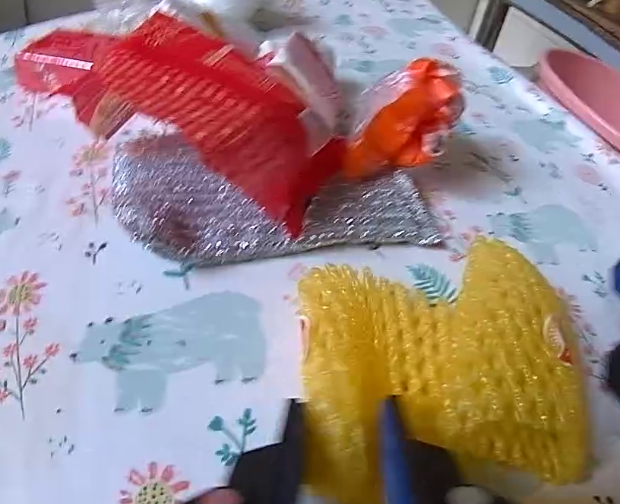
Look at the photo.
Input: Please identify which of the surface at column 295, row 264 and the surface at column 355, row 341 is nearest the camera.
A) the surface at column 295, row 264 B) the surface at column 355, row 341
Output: B
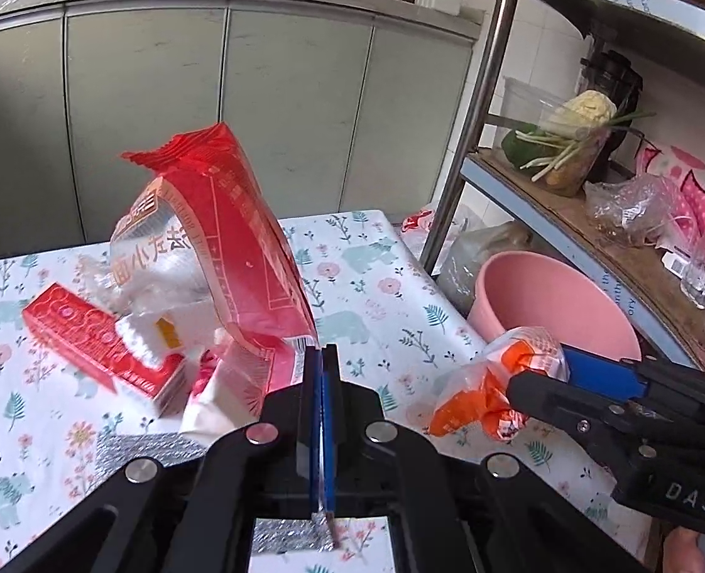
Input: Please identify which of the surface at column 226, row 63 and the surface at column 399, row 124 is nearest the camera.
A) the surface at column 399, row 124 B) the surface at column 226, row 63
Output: B
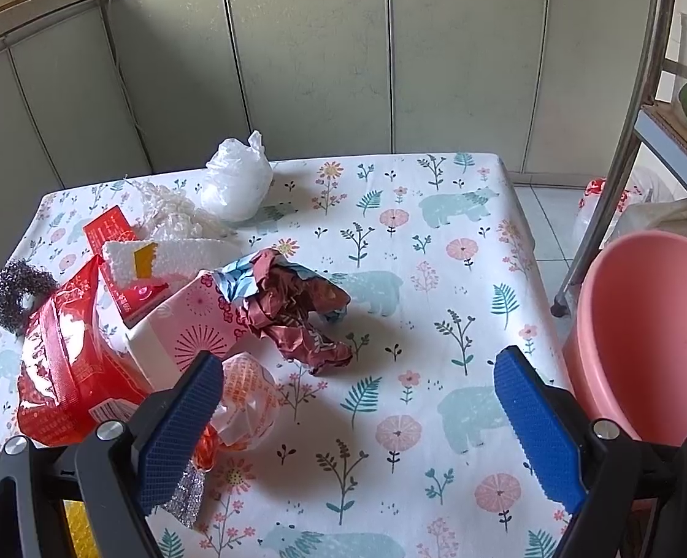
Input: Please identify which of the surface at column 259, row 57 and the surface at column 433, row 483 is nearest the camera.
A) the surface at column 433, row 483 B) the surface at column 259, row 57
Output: A
